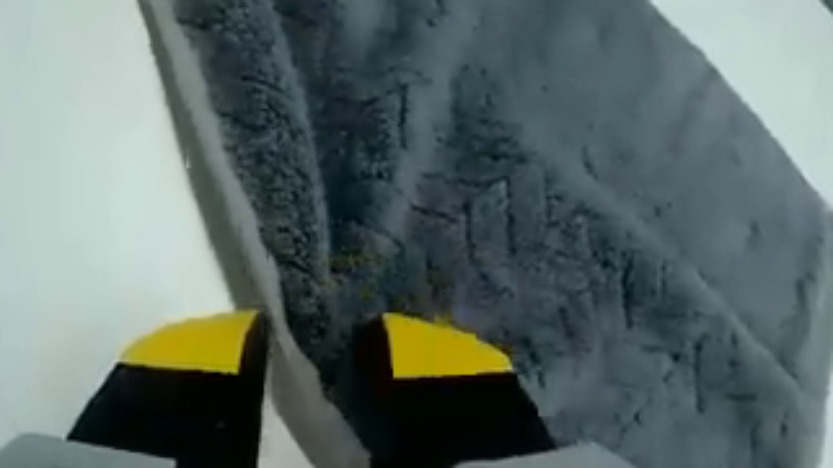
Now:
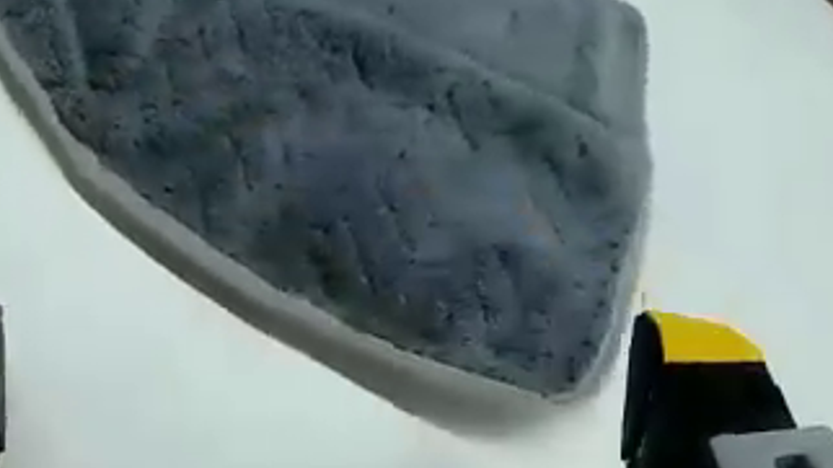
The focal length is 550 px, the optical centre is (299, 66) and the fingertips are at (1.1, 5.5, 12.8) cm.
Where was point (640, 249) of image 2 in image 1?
out of view
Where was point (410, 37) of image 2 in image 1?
[678, 265]
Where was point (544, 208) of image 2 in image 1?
out of view
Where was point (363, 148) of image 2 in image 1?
[604, 405]
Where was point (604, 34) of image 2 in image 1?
[822, 265]
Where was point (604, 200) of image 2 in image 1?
out of view
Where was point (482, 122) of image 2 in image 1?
[716, 382]
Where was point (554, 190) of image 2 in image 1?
[748, 464]
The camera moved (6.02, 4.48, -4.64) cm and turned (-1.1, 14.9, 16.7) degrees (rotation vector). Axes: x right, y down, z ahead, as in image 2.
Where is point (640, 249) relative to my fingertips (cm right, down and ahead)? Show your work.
Match in image 1: out of view, so can't triangulate
Estimated depth ≈ 17.4 cm
Right of the camera ≈ 13.1 cm
Down from the camera ≈ 7.1 cm
Offset = (right, down, depth) - fingertips = (13.1, 7.1, 17.4) - (1.1, 5.5, 12.8) = (12.0, 1.6, 4.6) cm
Would the fingertips close on that exact spot? no
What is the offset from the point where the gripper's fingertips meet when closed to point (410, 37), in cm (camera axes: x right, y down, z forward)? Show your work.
Match in image 1: (678, 265)
Lens distortion: too large to triangulate
Estimated depth ≈ 24.4 cm
Right of the camera = (x - centre x) × depth / focal length = (410 - 299) × 24.4 / 550 = 4.9 cm
Down from the camera = (y - centre y) × depth / focal length = (37 - 66) × 24.4 / 550 = -1.3 cm
Offset = (right, down, depth) - fingertips = (4.9, -1.3, 24.4) - (1.1, 5.5, 12.8) = (3.8, -6.8, 11.6) cm
Would the fingertips close on that exact spot? no
